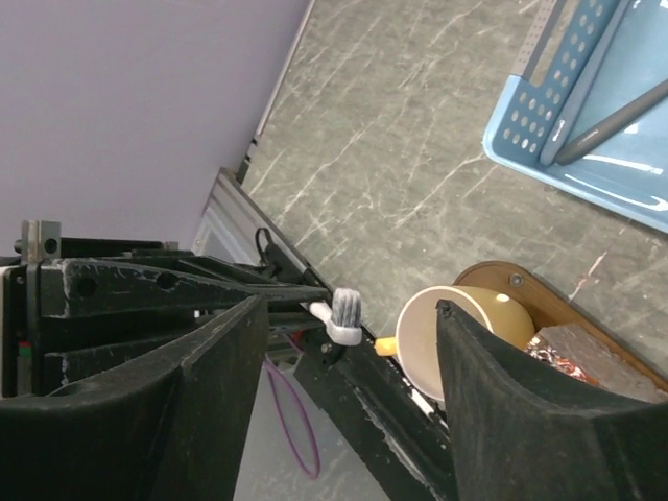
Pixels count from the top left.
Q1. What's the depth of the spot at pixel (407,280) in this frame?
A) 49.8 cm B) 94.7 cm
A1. A

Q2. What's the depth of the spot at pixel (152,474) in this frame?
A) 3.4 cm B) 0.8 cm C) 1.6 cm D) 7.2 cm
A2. D

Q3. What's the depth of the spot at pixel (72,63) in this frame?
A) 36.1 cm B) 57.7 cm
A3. B

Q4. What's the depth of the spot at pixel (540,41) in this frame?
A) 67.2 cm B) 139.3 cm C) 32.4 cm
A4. C

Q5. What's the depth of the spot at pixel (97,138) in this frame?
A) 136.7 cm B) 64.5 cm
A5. B

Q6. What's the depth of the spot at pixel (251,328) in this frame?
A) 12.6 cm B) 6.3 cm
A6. A

